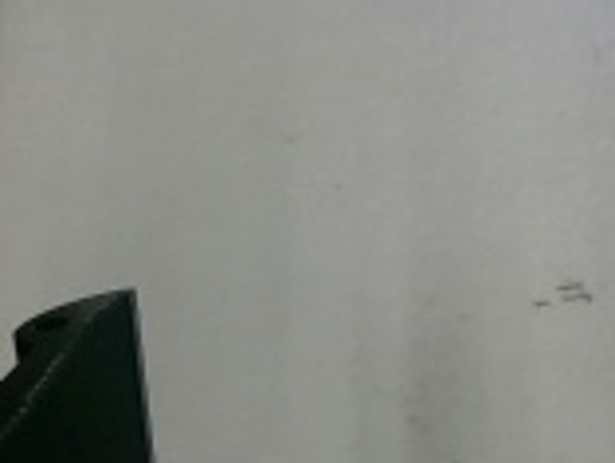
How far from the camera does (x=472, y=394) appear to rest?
0.712 ft

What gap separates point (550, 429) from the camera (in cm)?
21.1

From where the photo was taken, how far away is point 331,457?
215 mm

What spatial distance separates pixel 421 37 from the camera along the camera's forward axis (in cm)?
25.8

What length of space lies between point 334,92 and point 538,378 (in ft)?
0.335

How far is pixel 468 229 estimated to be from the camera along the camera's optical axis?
0.234 m

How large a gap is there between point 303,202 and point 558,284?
0.074 metres

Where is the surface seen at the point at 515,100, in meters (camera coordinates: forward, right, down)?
(0.247, 0.061, -0.038)

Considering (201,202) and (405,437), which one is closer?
(405,437)

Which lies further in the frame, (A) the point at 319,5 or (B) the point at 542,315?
(A) the point at 319,5

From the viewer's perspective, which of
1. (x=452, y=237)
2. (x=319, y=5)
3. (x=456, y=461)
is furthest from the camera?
(x=319, y=5)

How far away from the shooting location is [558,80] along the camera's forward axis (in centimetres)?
24.8

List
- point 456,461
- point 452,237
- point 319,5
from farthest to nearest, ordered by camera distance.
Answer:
point 319,5
point 452,237
point 456,461

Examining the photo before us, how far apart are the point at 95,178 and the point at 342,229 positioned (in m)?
0.073

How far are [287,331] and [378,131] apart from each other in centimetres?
6.4

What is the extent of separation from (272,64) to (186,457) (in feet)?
0.384

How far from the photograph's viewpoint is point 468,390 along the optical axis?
218 millimetres

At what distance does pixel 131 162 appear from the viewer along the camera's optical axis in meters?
0.254

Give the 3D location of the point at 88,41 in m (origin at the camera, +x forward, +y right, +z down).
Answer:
(0.271, -0.066, -0.058)

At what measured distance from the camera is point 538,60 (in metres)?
0.251

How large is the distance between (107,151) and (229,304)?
2.38 inches

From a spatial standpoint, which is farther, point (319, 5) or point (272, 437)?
point (319, 5)

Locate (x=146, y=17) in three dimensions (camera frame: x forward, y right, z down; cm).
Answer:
(27.2, -4.9, -6.5)
